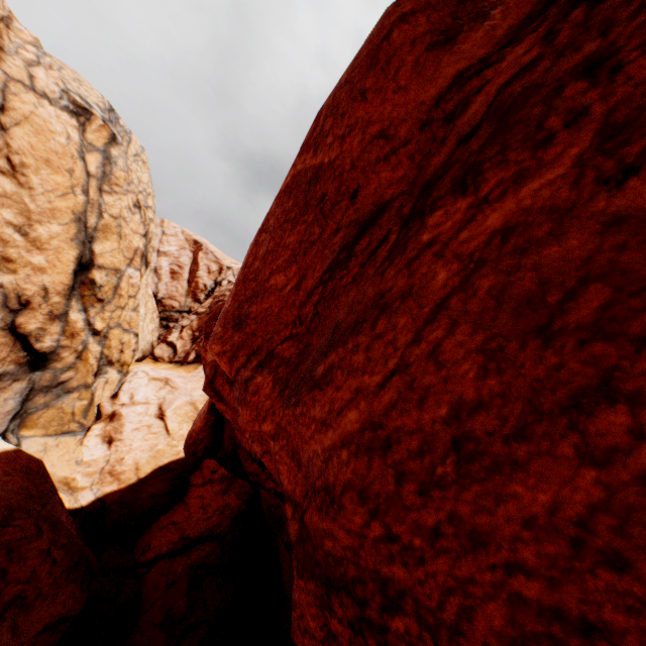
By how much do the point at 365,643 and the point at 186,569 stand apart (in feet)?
59.0

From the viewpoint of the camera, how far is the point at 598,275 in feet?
4.83

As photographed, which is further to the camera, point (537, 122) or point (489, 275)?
point (537, 122)

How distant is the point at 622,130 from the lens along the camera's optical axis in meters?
1.62

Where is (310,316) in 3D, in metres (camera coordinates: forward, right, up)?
(3.18, -0.12, 0.06)

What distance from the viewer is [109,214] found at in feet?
60.1

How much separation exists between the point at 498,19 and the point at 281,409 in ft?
11.8

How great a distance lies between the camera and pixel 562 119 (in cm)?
184

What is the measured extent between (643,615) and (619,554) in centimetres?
18

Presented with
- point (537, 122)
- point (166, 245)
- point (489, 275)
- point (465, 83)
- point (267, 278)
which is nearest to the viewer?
point (489, 275)

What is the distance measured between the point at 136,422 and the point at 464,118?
21.6m

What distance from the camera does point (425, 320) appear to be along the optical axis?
6.45 ft

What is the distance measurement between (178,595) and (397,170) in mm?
19361

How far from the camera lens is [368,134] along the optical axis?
2.82m

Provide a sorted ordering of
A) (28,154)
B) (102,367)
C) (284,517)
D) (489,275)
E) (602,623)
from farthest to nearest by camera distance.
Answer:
(102,367), (28,154), (284,517), (489,275), (602,623)

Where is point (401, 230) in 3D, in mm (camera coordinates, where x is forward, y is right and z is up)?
(2451, 594, 701)

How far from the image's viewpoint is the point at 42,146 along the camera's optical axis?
1436 centimetres

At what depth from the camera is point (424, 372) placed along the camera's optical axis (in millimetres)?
1840

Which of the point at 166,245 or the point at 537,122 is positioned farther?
the point at 166,245

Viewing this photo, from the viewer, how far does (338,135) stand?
9.99 ft

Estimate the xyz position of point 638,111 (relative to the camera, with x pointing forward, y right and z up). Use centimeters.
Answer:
(160, 156, 105)

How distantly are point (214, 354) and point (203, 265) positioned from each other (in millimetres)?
35373

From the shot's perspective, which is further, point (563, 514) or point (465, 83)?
point (465, 83)
